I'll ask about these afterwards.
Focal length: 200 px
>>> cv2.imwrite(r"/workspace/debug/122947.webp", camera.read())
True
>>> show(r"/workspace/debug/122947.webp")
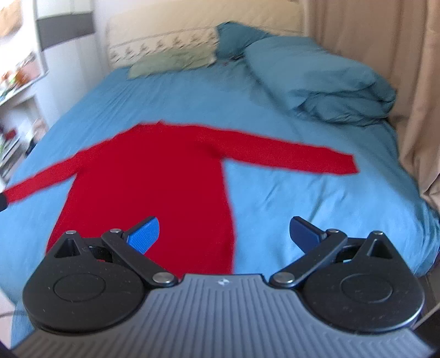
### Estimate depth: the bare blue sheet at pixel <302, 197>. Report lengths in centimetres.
roughly 46.7 centimeters

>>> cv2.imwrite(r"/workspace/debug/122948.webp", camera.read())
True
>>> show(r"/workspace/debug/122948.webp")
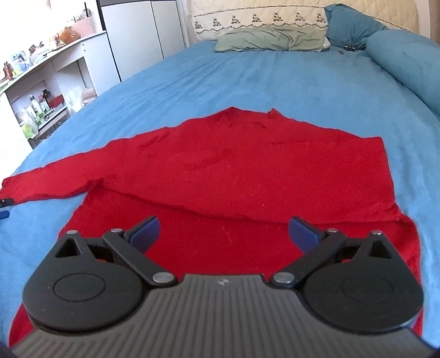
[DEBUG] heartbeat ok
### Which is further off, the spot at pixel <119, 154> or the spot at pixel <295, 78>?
the spot at pixel <295, 78>

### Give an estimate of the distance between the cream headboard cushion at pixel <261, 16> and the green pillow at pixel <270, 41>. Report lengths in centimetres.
roughly 40.3 centimeters

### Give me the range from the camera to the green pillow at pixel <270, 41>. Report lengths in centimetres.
roughly 91.5 centimeters

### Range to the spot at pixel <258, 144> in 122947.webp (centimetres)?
roughly 62.3 centimeters

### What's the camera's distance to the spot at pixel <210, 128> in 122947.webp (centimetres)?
roughly 72.5 centimeters

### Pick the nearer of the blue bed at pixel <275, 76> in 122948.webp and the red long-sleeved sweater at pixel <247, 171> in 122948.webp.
the red long-sleeved sweater

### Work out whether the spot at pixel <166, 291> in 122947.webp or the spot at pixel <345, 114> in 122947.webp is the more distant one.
the spot at pixel <345, 114> in 122947.webp

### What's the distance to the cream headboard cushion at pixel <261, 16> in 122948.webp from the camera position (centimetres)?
roughly 107.8 centimeters

